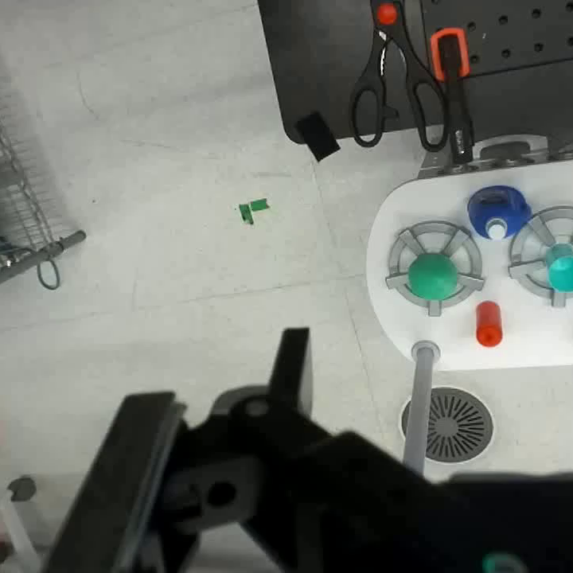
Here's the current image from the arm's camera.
(1) will need to grip the green ball located at (433, 271), how wide is it
Tell me briefly.
Solution: Somewhere near 2.6 inches.
(2) Is the blue detergent bottle farther from the camera than the grey pole located at (426, 352), or is it the other way around? Answer in a sentence.
Solution: The grey pole is farther.
